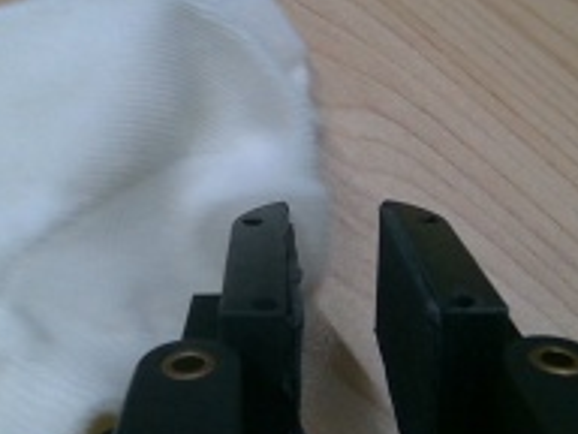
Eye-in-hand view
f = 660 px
Can you tell me whether the surface at [112, 158] or the surface at [4, 323] is closer to the camera? Format: JSON Answer: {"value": "surface at [4, 323]"}
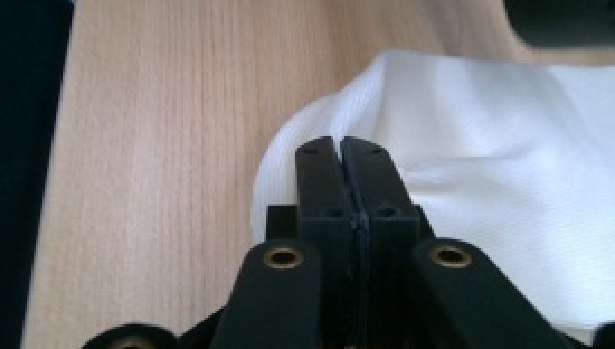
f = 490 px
Can you tell me whether the surface at [285, 211] or the surface at [110, 117] is closer to the camera? Format: JSON Answer: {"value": "surface at [285, 211]"}
